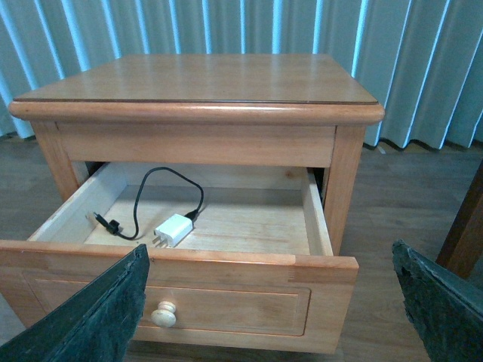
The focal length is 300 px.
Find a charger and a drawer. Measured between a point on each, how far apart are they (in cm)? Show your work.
Charger: pixel (174, 230), depth ≈ 43.9 cm
Drawer: pixel (321, 227), depth ≈ 36.5 cm
Difference across the image ≈ 19.5 cm
Depth difference = 43.9 - 36.5 = 7.4 cm
Straight-line distance = √(difference across the image² + depth difference²) = √(19.5² + 7.4²) = 20.9 cm
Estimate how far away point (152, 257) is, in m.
0.279
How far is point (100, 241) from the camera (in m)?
0.448
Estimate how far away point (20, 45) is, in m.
1.214
